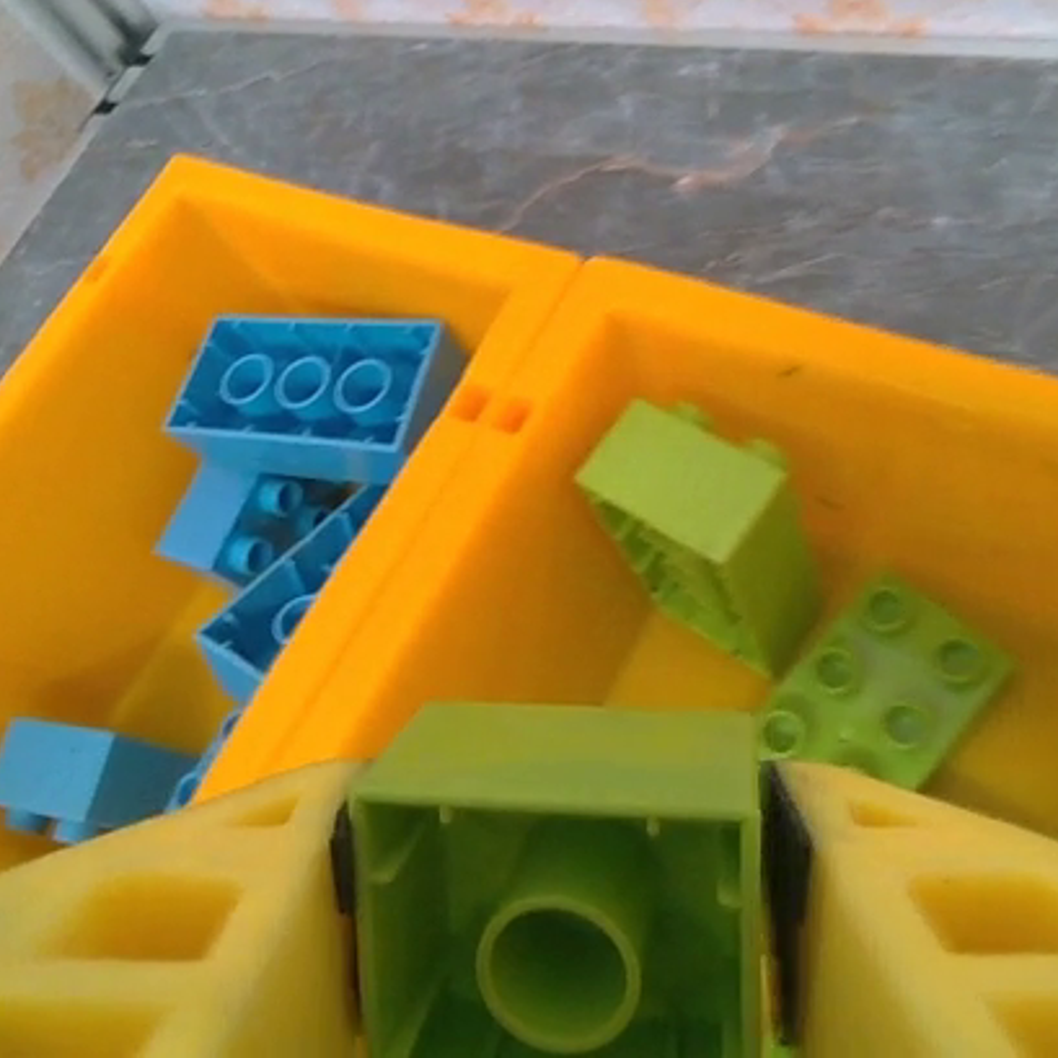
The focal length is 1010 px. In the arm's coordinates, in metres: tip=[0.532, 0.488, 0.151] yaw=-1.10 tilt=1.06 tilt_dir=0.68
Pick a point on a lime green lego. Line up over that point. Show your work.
Lime green lego: pixel (560, 852)
Spot straight below the gripper: (578, 808)
Error right in the image ≈ 0.003 m
Error up in the image ≈ -0.006 m
Image right, in the arm's axes = (cos(yaw), sin(yaw)) = (cos(-1.10), sin(-1.10)) = (0.454, -0.891)
Image up, in the arm's axes = (-sin(yaw), cos(yaw)) = (0.891, 0.454)
Move = error right × image right + error up × image up = 0.003 × (0.454, -0.891) + (-0.006) × (0.891, 0.454) = (-0.004, -0.005) m
Target = tip + move = (0.532, 0.488) + (-0.004, -0.005) = (0.528, 0.483) m
Length of the move = √((-0.004)² + (-0.005)²) = 0.006 m
Lined up already (within 0.02 m)? 0.006 < 0.02, so yes
